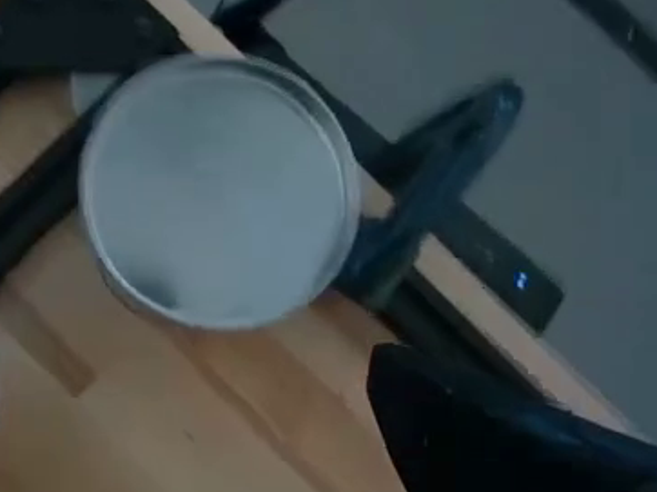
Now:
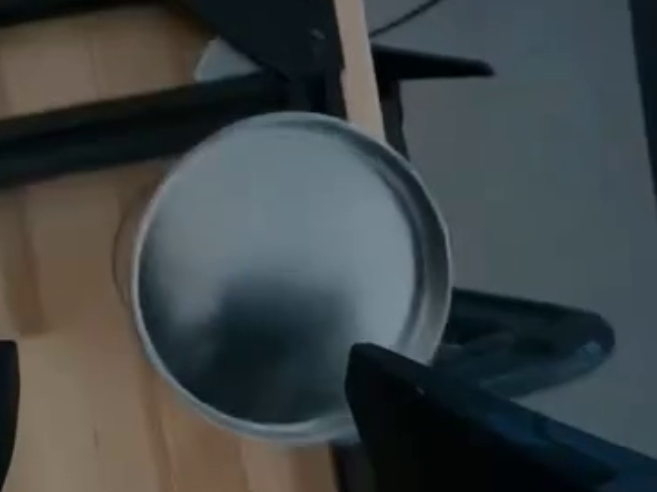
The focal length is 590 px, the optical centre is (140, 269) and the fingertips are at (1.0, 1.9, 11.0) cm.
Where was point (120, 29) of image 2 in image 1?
[2, 116]
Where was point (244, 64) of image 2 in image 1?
[104, 78]
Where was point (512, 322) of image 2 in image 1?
[442, 132]
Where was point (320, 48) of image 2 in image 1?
[148, 29]
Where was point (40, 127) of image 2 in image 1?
out of view
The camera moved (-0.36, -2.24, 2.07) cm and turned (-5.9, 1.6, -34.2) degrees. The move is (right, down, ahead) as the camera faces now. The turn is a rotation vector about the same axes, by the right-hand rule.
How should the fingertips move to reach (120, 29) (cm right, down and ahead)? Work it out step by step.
Match in image 1: (2, 116)
Lens distortion: small
With the camera's turn undone = (2, 116) rotated by (5.9, -1.6, 34.2) degrees = (113, -7)
Disparity in y = -7 − 29 = -36 px
Pixels from centre = -7 − 269 = -276 px
Depth = (focal length × move down − pixels from centre × move ahead) / disparity = (590 × (-2.24) − (-276) × 2.07) / (-36) = (-1321.6 − (-571.32)) / (-36) = -750.28 / (-36) = 20.8 cm
Right of the camera = (x − centre x) × depth / focal length = (120 − 140) × 20.8 / 590 = -0.7 cm
Down from the camera = (y − centre y) × depth / focal length = (29 − 269) × 20.8 / 590 = -8.5 cm
From the fingertips = (right, down, depth) − fingertips = (-0.7, -8.5, 20.8) − (1.0, 1.9, 11.0) = (-1.7, -10.4, 9.8) cm
Is that point where the fingertips would close? no
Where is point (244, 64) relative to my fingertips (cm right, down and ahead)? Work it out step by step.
Match in image 1: (104, 78)
Lens distortion: small
With the camera's turn undone = (104, 78) rotated by (5.9, -1.6, 34.2) degrees = (223, 21)
Disparity in y = 21 − 64 = -43 px
Pixels from centre = 21 − 269 = -248 px
Depth = (focal length × move down − pixels from centre × move ahead) / disparity = (590 × (-2.24) − (-248) × 2.07) / (-43) = (-1321.6 − (-513.36)) / (-43) = -808.24 / (-43) = 18.8 cm
Right of the camera = (x − centre x) × depth / focal length = (244 − 140) × 18.8 / 590 = 3.3 cm
Down from the camera = (y − centre y) × depth / focal length = (64 − 269) × 18.8 / 590 = -6.5 cm
From the fingertips = (right, down, depth) − fingertips = (3.3, -6.5, 18.8) − (1.0, 1.9, 11.0) = (2.3, -8.4, 7.8) cm
Is that point where the fingertips would close? no
